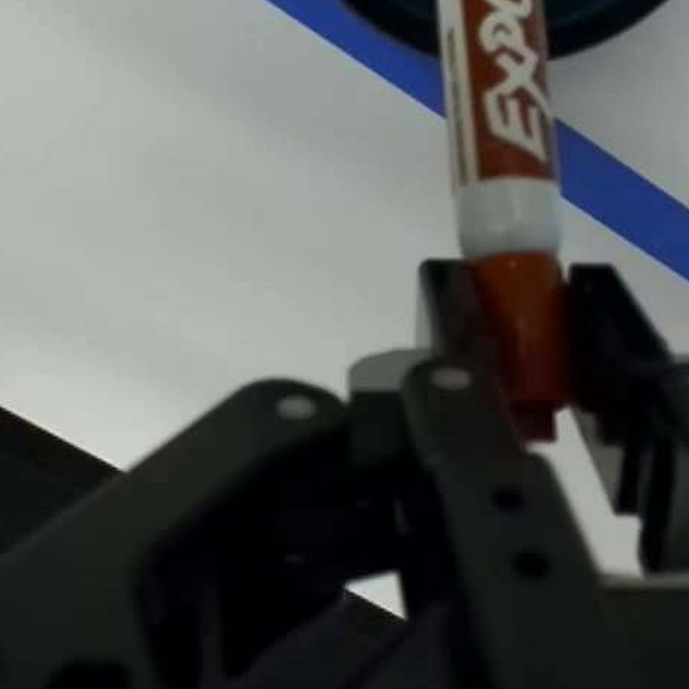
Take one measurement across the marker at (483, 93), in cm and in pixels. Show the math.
Real size ≈ 1.6 cm
Opposite edges: (445, 97), (545, 87)
Apparent size = √((545 − 445)² + (97 − 87)²) = 100 px
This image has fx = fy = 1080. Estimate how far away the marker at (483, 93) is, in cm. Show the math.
Distance = focal length × real size ÷ apparent size = 1080 × 1.6 ÷ 100 = 17.3 cm
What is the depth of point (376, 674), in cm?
8.6
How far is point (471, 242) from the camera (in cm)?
16.4
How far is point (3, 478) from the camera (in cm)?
160.7
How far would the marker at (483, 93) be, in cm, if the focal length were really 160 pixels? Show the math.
Distance = focal length × real size ÷ apparent size = 160 × 1.6 ÷ 100 = 2.6 cm
